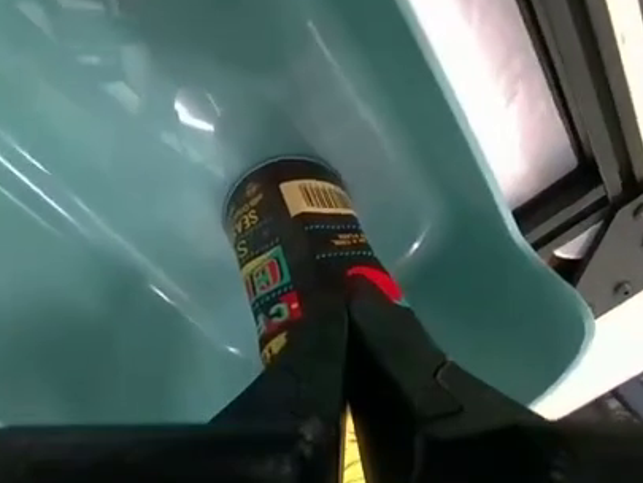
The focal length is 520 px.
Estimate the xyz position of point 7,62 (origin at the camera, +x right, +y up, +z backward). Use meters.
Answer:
(-0.096, 0.055, -0.150)

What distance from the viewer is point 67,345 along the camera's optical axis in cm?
16.4

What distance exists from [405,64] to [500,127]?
0.078m

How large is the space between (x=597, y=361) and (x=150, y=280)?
0.272 meters

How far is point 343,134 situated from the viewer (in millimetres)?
191

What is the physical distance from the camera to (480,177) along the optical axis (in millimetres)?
164

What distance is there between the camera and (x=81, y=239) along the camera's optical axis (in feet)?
0.610

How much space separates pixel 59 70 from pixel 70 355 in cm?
9.1

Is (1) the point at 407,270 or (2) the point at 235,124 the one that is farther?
(1) the point at 407,270

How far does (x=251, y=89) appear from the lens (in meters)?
0.174

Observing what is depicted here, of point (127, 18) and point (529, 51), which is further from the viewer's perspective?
point (529, 51)

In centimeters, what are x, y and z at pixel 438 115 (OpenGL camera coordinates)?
(3.6, 3.9, -15.8)

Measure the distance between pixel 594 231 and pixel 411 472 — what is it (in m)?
0.209

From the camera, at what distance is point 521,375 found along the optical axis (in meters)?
0.183

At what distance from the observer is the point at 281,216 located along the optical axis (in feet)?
0.500

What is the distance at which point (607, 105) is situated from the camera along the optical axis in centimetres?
20.4

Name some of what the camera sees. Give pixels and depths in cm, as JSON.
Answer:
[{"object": "yellow-lidded spice jar", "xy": [289, 259], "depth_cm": 13.6}]

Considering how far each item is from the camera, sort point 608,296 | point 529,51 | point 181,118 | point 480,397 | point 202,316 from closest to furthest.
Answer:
1. point 480,397
2. point 181,118
3. point 529,51
4. point 202,316
5. point 608,296
